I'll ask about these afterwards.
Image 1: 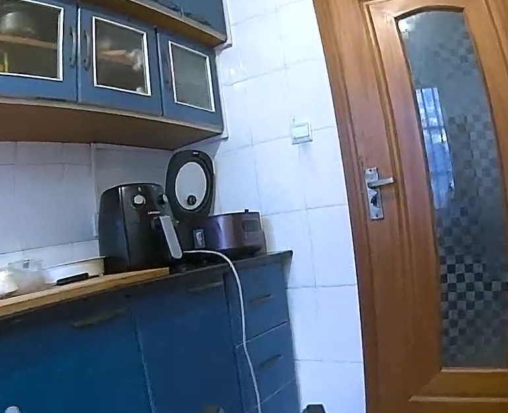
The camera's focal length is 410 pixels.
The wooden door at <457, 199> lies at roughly 1.2 m from the camera.
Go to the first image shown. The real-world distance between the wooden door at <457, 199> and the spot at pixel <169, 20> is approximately 1.2 m.
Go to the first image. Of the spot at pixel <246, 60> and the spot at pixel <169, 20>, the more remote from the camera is the spot at pixel <246, 60>.
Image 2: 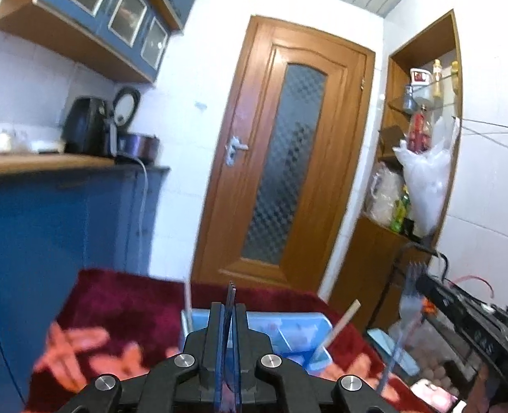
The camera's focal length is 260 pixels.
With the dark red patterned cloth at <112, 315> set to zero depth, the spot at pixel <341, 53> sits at 1.1 m.
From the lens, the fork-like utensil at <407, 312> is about 0.2 m away.
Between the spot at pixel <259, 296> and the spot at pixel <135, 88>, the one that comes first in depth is the spot at pixel <259, 296>.
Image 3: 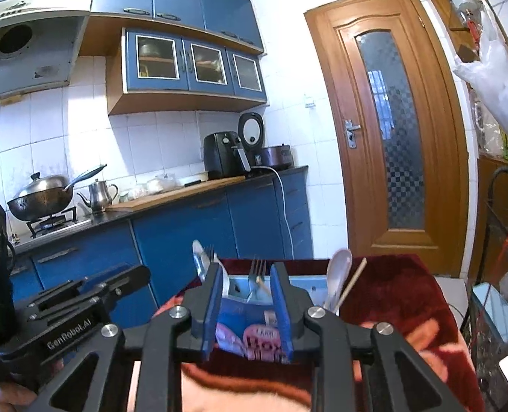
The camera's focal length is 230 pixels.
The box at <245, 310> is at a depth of 0.3 m.
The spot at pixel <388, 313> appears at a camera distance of 0.3 m.
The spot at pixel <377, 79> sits 1.1 m from the camera.
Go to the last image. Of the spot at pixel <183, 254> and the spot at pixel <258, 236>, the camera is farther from the spot at pixel <258, 236>.
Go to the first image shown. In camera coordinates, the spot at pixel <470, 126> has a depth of 1.2 m.
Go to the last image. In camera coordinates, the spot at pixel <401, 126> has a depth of 1.1 m.
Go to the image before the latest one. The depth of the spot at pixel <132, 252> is 1.2 m.
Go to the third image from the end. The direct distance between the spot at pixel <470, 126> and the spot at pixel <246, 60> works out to 0.9 m.
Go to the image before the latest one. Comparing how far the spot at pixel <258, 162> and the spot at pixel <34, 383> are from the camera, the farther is the spot at pixel <258, 162>.
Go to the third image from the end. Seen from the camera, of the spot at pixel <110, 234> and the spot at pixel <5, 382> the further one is the spot at pixel <110, 234>.
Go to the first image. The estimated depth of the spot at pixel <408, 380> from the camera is 1.3 m.
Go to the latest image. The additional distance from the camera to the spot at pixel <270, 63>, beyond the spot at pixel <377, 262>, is 1.1 m.
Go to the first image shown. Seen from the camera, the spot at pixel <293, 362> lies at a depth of 1.5 m.
